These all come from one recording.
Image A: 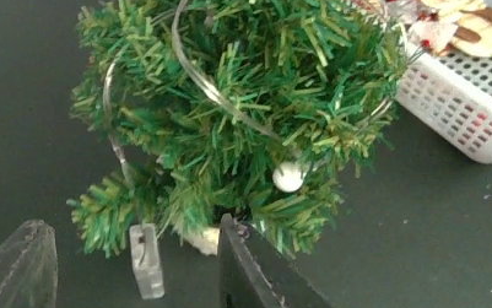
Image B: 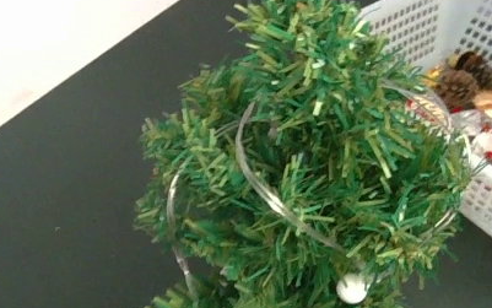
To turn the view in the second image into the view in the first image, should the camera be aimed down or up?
down

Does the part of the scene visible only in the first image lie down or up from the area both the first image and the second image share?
down

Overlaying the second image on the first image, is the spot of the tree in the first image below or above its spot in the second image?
above

